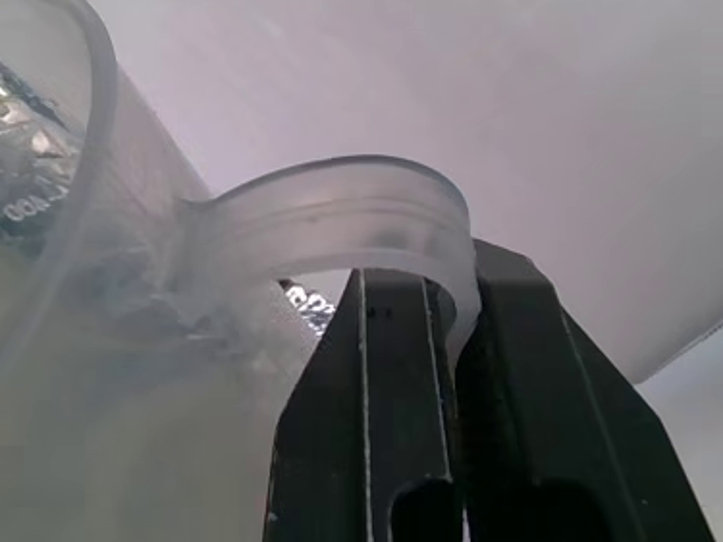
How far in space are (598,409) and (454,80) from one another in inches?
25.43

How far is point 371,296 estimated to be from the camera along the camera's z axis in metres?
0.078

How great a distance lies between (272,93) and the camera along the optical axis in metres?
0.694

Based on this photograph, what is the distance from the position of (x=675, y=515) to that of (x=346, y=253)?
0.040 metres

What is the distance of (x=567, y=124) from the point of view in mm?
700

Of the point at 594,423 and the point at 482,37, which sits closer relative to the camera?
the point at 594,423

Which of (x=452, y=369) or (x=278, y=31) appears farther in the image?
(x=278, y=31)

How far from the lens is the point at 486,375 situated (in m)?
0.073

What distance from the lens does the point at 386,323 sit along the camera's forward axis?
0.074 m

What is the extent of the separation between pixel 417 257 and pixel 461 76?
62.9cm

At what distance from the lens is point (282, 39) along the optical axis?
667mm

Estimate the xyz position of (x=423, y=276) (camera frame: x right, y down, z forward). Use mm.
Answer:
(6, 1, 80)

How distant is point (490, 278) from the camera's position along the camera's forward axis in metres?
0.080

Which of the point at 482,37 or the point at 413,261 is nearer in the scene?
the point at 413,261

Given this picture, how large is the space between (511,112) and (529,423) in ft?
2.175

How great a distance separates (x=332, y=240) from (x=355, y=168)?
10mm

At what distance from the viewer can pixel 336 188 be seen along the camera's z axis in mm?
87

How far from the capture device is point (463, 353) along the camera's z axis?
80 mm

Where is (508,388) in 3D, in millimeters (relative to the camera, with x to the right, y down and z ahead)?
(13, 10, 68)

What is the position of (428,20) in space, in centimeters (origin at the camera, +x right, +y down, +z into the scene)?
(5.9, -21.7, 65.2)
